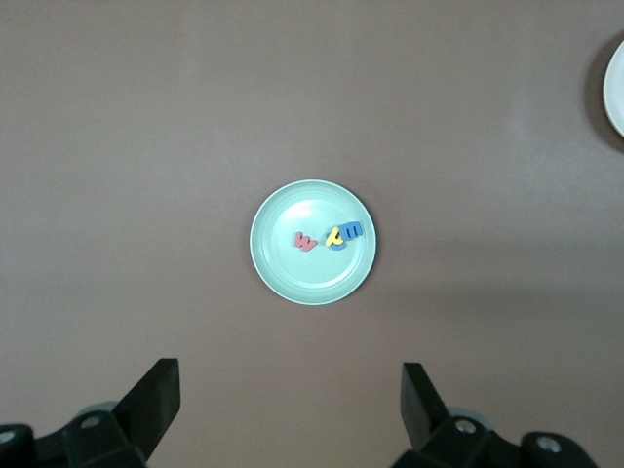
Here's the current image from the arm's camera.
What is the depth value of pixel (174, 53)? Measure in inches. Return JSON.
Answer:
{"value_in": 24.2}
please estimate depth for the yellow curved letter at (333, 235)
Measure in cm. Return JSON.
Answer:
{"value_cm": 60.0}
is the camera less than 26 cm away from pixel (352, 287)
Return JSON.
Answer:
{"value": false}
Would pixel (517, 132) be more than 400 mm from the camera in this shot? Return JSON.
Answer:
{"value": true}
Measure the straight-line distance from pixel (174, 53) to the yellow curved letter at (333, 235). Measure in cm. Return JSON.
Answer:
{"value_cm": 39.7}
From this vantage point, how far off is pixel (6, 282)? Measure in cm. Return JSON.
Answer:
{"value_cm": 67.5}
